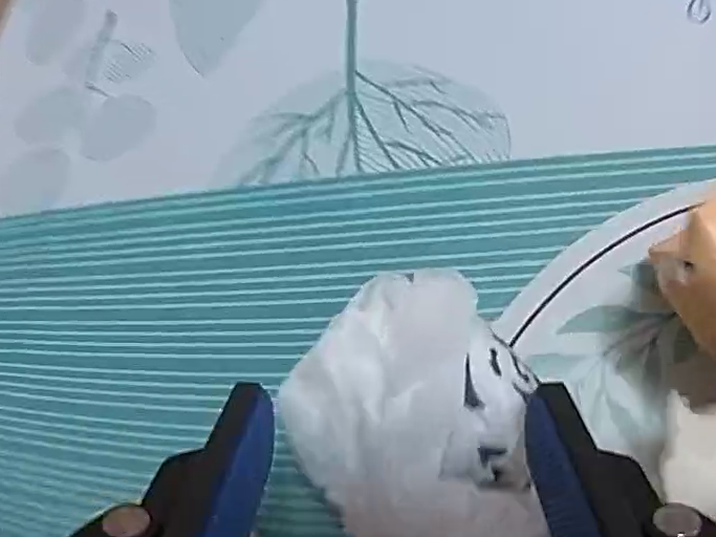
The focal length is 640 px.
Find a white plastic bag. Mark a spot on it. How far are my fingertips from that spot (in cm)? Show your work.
Where the fingertips would meet: at (403, 408), depth ≈ 12.9 cm
White plastic bag: at (405, 405), depth ≈ 12.6 cm
Forward = object depth - fingertip depth = 12.6 - 12.9 = -0.3 cm
Right of the fingertips ≈ 0.0 cm
Down from the fingertips ≈ -0.2 cm
Straight-line distance = √(forward² + right² + down²) = √((-0.3)² + 0.0² + (-0.2)²) = 0.4 cm
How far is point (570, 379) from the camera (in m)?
0.17
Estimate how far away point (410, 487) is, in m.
0.12
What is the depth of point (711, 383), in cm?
15.4
